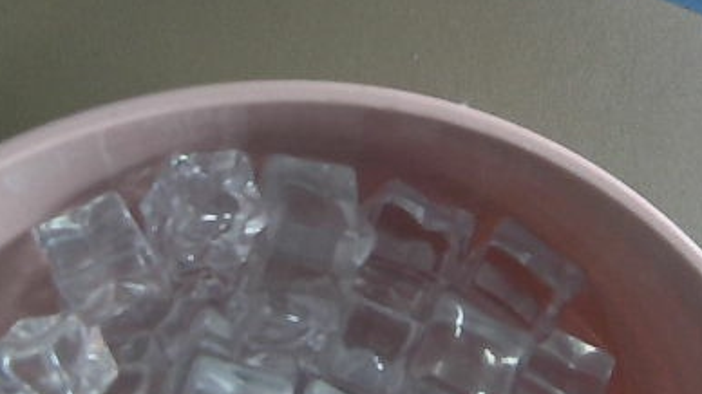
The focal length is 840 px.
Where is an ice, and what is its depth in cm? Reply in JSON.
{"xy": [105, 268], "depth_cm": 17.2}
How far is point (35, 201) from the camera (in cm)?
15.6
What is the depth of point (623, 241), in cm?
15.9
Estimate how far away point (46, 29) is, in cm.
22.0
